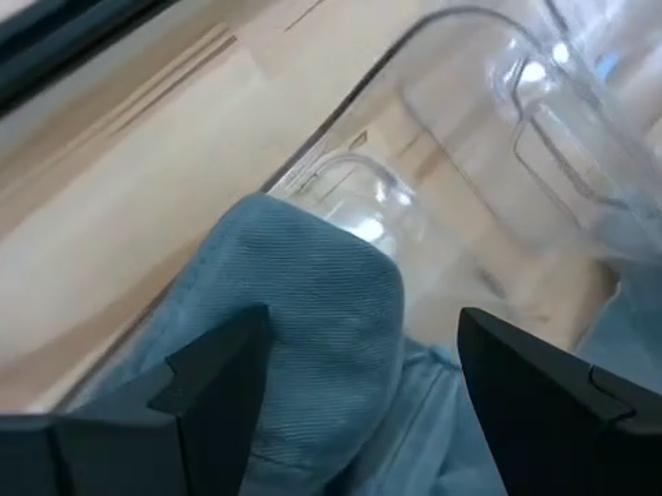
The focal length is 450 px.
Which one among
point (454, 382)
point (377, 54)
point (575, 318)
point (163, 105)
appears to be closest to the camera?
point (454, 382)

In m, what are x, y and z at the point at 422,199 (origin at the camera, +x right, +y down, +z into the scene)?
(0.049, -0.026, 0.239)

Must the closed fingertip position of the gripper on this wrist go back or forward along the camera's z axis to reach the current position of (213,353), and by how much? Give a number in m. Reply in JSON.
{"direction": "back", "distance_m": 0.033}

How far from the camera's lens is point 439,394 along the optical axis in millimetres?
172

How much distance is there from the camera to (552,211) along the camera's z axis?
0.862 feet

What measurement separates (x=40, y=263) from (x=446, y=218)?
0.636ft

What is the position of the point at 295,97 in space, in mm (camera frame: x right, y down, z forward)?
(-17, -74, 221)

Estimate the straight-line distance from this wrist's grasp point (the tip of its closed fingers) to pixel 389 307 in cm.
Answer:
0.8

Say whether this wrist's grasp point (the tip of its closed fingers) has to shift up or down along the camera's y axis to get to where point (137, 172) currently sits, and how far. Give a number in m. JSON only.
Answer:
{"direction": "up", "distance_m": 0.053}

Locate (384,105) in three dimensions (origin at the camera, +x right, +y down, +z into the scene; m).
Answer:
(0.028, -0.075, 0.235)

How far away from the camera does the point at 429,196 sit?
0.240 metres

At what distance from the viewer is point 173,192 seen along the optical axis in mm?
203

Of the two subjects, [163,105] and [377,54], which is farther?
[377,54]

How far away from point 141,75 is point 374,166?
4.62 inches

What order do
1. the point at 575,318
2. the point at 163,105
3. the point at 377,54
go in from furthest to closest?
the point at 575,318 → the point at 377,54 → the point at 163,105

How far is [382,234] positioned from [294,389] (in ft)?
0.431

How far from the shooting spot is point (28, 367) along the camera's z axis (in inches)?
7.20

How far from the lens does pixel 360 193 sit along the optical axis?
9.00 inches

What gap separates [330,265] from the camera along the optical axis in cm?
10.7

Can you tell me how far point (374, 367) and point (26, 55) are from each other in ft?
0.603

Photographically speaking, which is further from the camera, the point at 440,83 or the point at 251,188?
the point at 440,83

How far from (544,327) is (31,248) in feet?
0.864

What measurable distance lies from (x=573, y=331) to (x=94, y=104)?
0.920 feet

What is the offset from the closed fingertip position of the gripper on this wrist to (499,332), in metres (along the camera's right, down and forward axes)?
(0.024, -0.003, -0.020)

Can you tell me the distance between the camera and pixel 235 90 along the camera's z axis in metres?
0.212

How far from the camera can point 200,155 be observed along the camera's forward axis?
207 millimetres

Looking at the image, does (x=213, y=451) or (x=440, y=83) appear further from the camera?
(x=440, y=83)
